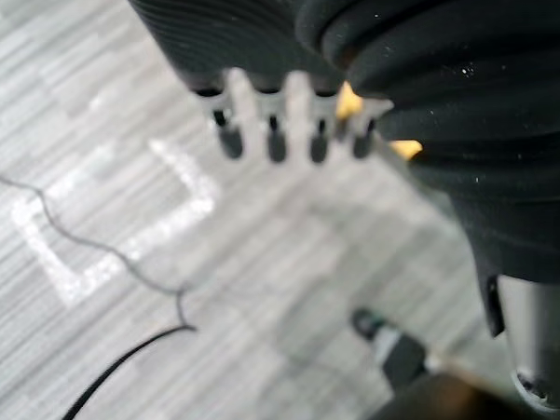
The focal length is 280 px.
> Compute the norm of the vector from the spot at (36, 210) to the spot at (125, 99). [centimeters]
36.0 cm
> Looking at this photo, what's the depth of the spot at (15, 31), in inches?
37.3 in
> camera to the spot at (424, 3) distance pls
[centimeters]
8.1 cm
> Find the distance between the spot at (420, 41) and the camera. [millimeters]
85 mm
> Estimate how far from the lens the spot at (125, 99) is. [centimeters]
78.6 cm
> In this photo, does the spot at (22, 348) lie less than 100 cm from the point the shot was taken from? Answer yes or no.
yes
